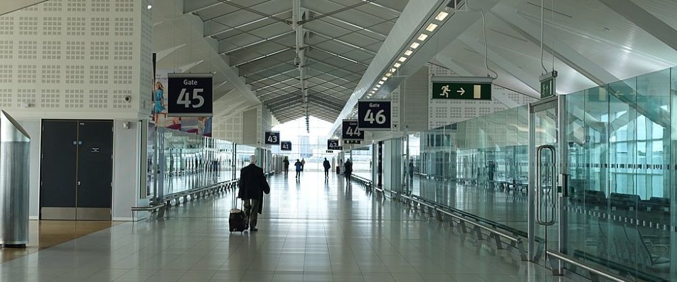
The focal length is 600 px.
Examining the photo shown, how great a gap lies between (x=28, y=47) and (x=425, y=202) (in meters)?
10.5

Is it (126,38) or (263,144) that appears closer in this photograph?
(126,38)

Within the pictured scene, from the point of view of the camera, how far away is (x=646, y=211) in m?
5.80

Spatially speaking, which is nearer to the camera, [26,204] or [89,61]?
[26,204]

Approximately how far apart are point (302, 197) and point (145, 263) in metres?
14.1

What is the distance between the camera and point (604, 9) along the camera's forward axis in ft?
45.0

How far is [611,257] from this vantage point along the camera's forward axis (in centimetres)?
657

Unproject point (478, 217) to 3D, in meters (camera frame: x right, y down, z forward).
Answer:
(2.81, 1.54, 11.95)

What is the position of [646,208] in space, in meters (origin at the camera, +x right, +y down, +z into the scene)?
(2.99, 0.65, 5.79)

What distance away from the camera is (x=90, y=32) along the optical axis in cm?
1334

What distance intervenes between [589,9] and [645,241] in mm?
9612

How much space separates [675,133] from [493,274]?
2.97 meters

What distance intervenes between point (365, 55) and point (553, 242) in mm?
18914

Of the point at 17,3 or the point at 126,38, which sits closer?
the point at 17,3

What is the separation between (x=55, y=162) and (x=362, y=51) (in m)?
14.9

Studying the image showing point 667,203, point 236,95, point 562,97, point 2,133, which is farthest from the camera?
point 236,95

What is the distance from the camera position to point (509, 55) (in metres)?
21.3

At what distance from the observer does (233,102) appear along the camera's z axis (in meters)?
39.2

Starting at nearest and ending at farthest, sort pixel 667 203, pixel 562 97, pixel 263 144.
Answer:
1. pixel 667 203
2. pixel 562 97
3. pixel 263 144

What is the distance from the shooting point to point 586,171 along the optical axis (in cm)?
720

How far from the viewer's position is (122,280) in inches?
265

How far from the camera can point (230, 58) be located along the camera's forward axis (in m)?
27.8

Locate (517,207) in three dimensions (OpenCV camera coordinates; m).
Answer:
(2.92, 1.09, 9.75)
